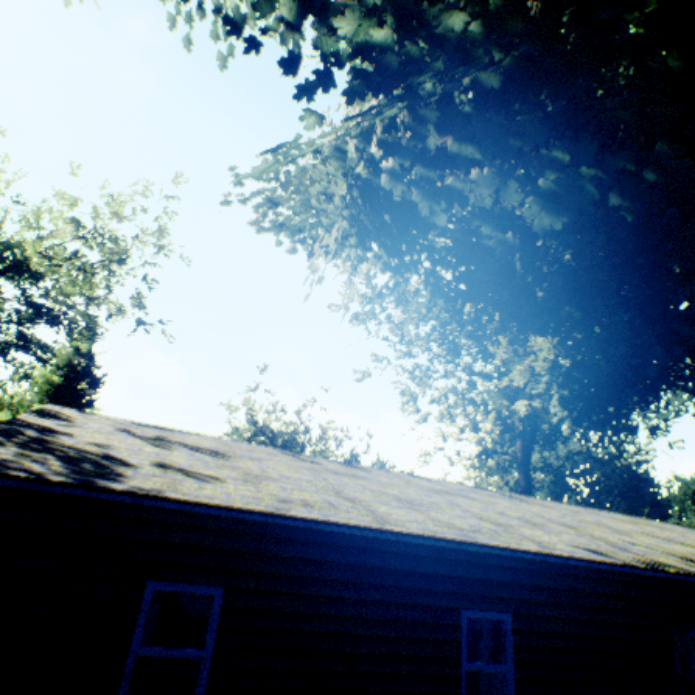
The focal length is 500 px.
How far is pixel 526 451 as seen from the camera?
2636cm

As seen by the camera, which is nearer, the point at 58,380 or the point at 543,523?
the point at 543,523

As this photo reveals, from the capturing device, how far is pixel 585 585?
383 inches

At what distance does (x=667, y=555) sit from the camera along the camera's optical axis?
10.5 m

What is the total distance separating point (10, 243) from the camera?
1977 cm

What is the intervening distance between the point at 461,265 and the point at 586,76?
241 inches

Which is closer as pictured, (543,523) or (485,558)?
(485,558)

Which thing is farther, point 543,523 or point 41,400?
point 41,400

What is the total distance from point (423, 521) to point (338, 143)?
746cm

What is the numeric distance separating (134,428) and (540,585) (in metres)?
8.76

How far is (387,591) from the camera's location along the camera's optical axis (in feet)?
26.6

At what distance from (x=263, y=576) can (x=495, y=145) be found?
7.16 m

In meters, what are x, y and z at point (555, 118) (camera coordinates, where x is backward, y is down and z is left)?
(-9.08, -4.30, -3.91)

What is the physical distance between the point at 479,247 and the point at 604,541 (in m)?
7.01

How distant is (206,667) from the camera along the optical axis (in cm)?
676

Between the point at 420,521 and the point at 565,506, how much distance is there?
33.1 ft

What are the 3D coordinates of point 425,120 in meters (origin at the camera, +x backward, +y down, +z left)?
(-5.23, -2.45, -0.84)

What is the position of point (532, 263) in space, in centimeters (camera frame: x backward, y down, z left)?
(-946, -163, -356)

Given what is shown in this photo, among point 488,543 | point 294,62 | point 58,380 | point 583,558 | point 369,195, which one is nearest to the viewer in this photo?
point 294,62

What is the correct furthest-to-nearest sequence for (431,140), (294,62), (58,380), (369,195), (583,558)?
1. (58,380)
2. (369,195)
3. (431,140)
4. (583,558)
5. (294,62)

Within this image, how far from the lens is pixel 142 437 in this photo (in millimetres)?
10009

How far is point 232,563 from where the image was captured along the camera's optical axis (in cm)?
732

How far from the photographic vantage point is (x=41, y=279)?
20.4 meters
